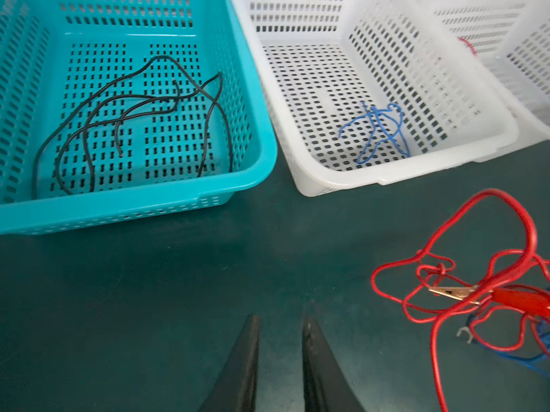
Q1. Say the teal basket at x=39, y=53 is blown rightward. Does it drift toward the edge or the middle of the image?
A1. the middle

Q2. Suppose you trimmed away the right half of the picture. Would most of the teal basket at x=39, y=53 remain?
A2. yes

